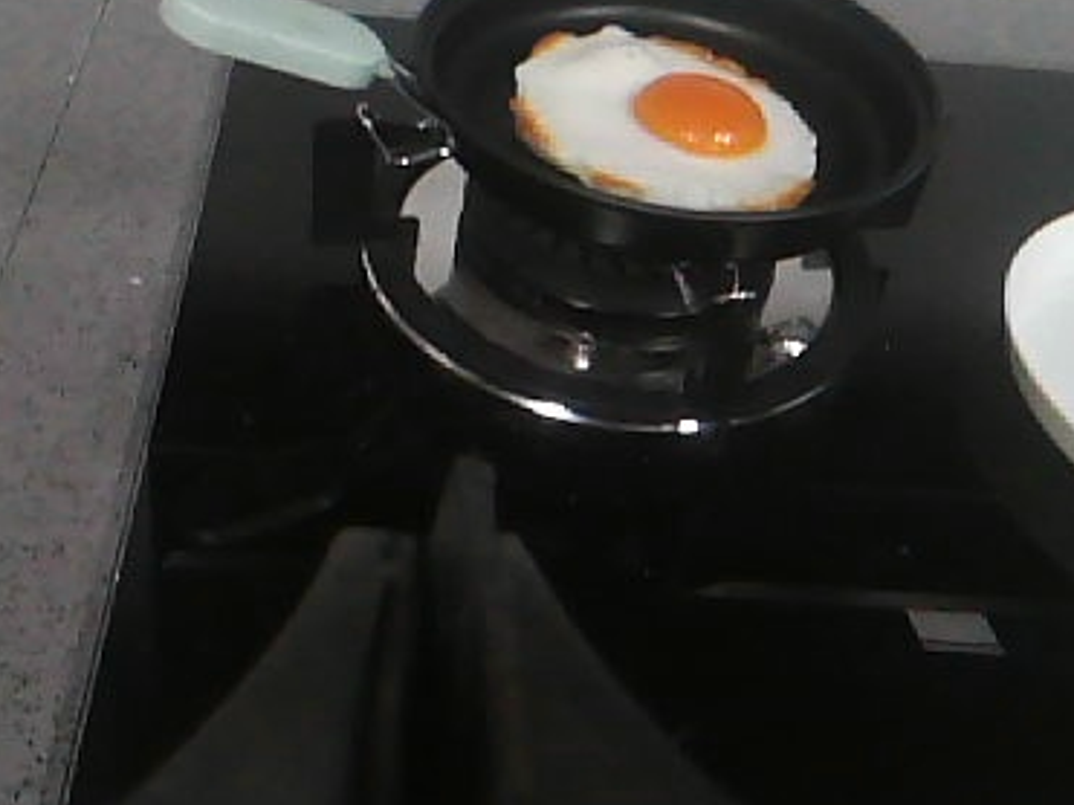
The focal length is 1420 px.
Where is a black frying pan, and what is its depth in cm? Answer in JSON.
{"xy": [867, 102], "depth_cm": 45.9}
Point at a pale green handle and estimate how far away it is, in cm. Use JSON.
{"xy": [276, 27], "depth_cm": 39.3}
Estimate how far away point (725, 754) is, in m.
0.354
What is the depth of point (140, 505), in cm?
40.0
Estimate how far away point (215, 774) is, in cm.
8.0
